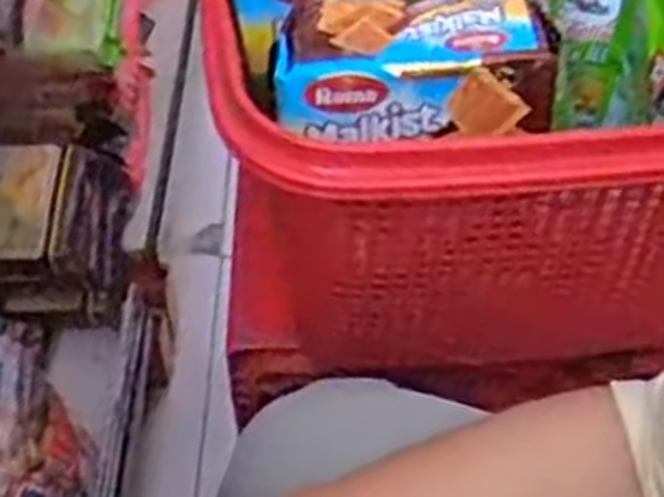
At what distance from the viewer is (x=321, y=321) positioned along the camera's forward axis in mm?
645

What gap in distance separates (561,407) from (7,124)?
0.708 m

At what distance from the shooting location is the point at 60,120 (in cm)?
101.4

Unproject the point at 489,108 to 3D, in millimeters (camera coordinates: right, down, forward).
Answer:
(67, -60, 476)

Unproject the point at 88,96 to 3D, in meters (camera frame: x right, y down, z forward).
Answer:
(-0.219, -0.136, 0.991)

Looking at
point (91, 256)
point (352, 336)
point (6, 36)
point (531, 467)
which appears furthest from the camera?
point (91, 256)

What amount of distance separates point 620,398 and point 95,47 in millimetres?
642

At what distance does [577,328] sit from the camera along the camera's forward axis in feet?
2.111

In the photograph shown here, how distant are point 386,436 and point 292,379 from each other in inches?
4.69

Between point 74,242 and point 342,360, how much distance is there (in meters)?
0.354

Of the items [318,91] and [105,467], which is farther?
[105,467]

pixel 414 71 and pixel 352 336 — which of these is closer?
pixel 414 71

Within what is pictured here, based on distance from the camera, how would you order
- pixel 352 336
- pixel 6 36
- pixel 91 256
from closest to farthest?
pixel 352 336, pixel 6 36, pixel 91 256

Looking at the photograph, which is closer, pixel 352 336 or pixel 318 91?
pixel 318 91

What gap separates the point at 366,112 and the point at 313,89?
0.025m

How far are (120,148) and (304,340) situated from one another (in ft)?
1.537

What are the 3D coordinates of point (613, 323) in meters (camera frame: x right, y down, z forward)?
(0.157, 0.041, 0.642)

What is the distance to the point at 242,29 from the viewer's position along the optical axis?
1.700 ft

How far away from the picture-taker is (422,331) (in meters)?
0.645

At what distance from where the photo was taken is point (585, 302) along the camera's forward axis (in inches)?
24.79

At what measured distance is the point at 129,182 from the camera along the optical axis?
1.056m

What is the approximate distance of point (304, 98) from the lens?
47.0 centimetres

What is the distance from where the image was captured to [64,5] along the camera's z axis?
98.5 centimetres
